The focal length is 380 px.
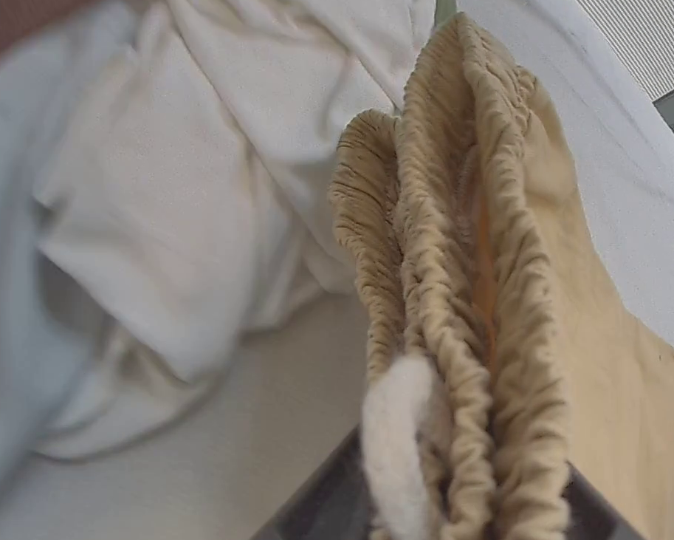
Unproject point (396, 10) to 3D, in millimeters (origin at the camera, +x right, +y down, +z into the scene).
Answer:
(23, -125, 158)

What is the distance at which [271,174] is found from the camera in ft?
0.402

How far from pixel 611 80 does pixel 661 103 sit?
2.367ft

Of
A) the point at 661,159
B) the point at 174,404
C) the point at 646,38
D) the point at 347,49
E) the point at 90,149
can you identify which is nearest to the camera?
the point at 90,149

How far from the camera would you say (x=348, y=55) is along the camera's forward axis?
0.463 ft

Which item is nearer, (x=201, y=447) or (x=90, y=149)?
(x=90, y=149)

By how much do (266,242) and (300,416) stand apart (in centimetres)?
6.2

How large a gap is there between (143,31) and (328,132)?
0.070 m

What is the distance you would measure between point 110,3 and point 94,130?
49 millimetres

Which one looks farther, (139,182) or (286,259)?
(286,259)

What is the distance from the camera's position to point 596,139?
363mm

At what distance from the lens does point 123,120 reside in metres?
0.096

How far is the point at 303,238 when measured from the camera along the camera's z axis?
0.137m

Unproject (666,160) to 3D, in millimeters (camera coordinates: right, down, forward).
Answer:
(738, -231, 629)

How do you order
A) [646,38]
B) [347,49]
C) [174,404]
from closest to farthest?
1. [174,404]
2. [347,49]
3. [646,38]

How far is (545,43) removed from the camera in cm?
37.8

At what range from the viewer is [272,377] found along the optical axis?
13.6 cm

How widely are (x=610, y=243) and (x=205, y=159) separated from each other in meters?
0.349

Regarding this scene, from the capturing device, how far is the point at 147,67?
0.100 metres

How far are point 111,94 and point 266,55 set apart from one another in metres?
0.053

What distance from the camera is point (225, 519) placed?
114 mm

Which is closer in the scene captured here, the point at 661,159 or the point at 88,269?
the point at 88,269

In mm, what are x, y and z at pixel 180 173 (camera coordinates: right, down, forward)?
(-45, -26, 105)
